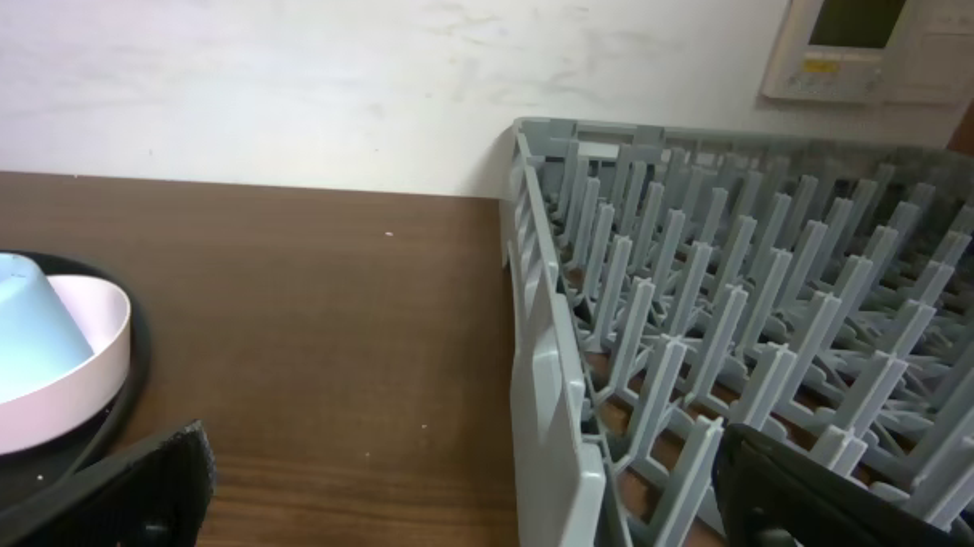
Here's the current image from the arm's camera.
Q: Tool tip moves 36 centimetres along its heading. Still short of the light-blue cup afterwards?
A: no
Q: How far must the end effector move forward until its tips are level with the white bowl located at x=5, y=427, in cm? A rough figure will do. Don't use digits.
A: thirteen centimetres
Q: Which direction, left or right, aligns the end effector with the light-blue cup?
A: left
